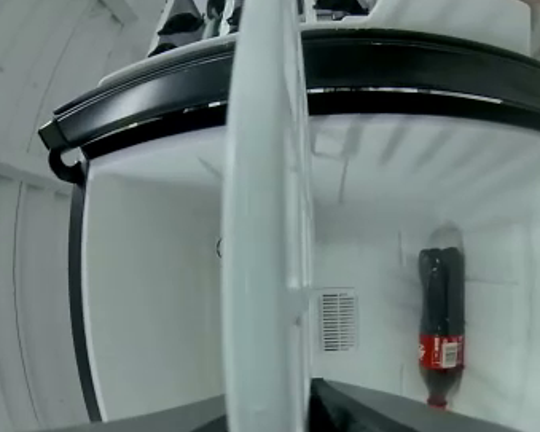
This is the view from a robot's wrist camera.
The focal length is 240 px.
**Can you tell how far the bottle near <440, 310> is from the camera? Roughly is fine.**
Estimated at 24 centimetres.

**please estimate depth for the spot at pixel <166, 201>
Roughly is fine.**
It's roughly 27 centimetres from the lens.

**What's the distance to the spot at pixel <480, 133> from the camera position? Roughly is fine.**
It's 14 centimetres away.

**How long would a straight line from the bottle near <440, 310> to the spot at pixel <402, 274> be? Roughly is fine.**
It's about 8 centimetres.

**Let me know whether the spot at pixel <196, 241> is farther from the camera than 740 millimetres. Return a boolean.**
false

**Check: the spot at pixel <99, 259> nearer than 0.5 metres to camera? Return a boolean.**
true

